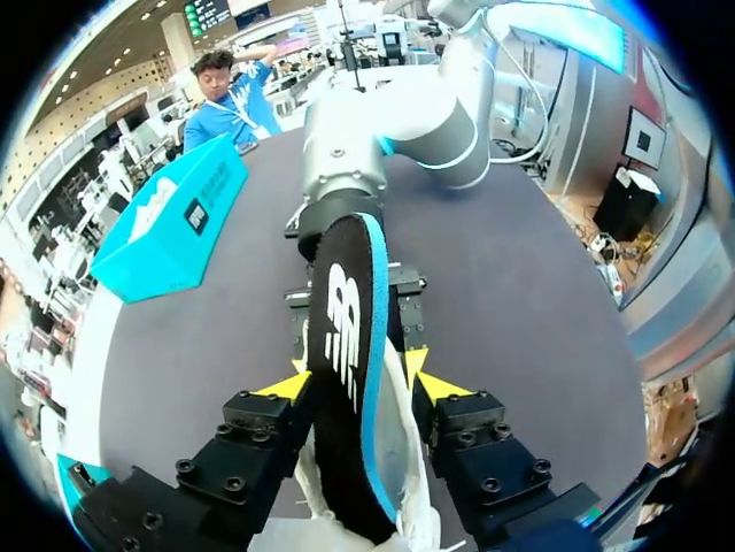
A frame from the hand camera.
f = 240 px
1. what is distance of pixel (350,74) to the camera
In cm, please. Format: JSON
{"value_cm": 129.9}
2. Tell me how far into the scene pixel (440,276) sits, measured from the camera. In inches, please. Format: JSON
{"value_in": 11.4}
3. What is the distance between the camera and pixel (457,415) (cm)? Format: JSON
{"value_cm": 6.9}
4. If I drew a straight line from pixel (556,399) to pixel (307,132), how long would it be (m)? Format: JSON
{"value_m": 0.428}
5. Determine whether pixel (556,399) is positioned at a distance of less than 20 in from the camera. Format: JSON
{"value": true}
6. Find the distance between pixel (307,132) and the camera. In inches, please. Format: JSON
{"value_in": 10.2}
